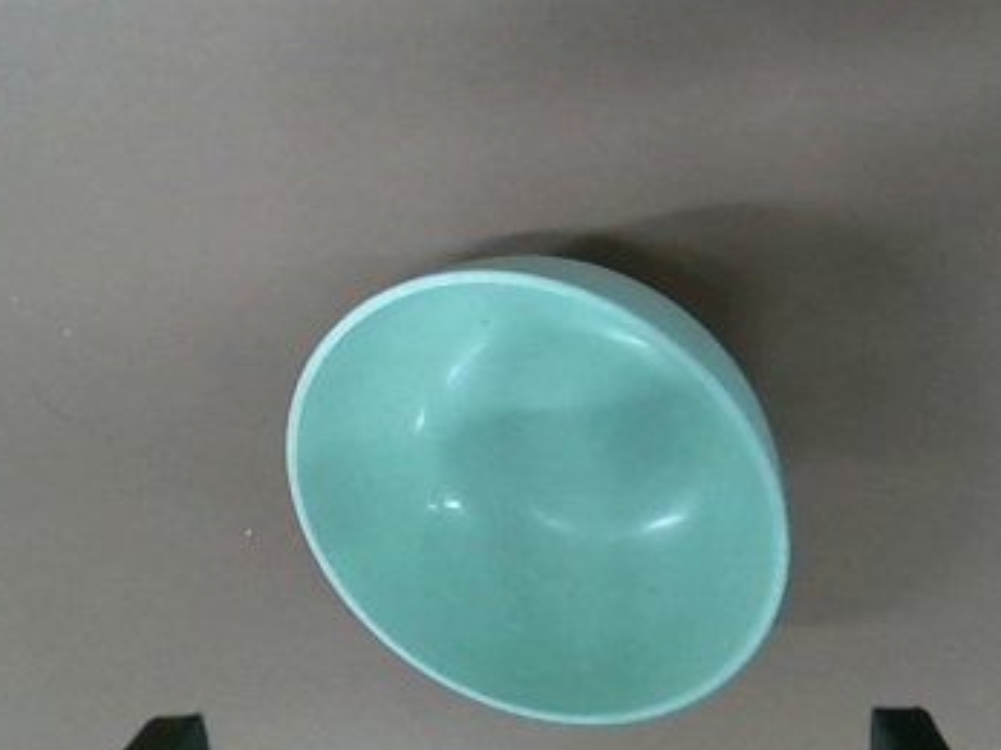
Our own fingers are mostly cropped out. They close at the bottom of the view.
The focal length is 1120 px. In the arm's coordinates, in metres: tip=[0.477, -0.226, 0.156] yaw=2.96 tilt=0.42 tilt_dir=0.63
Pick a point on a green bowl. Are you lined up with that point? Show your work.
Green bowl: pixel (535, 477)
Going straight down, the gripper lands at: (722, 356)
Offset right in the picture ≈ -0.060 m
Offset up in the picture ≈ -0.059 m
Picture right, in the arm's axes = (cos(yaw), sin(yaw)) = (cos(2.96), sin(2.96)) = (-0.984, 0.181)
Picture up, in the arm's axes = (-sin(yaw), cos(yaw)) = (-0.181, -0.984)
Move = offset right * picture right + offset up * picture up = -0.060 * (-0.984, 0.181) + (-0.059) * (-0.181, -0.984) = (0.070, 0.047) m
New position = tip + move = (0.477, -0.226) + (0.070, 0.047) = (0.547, -0.179) m
Length of the move = sqrt(0.070^2 + 0.047^2) = 0.084 m
Lined up (within 0.02 m)? 0.084 >= 0.02, so no
